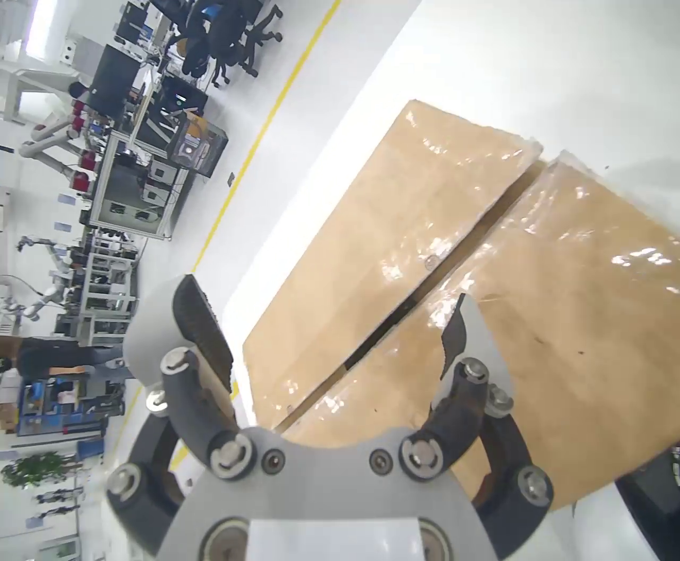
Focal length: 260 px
Q1. How far from the camera would you say the spot at x=155, y=427 is?
A1. Approximately 7.6 centimetres

Q2. how much further back is the spot at x=323, y=111 compared to the spot at x=580, y=332
A2. Approximately 141.8 centimetres

Q3. Quick check: how far is the spot at x=155, y=427 from the spot at x=357, y=381?
A3. Approximately 14.1 centimetres

Q4. Would the spot at x=292, y=77 be more than 400 centimetres from the camera in this shot? True or false?
A4. False

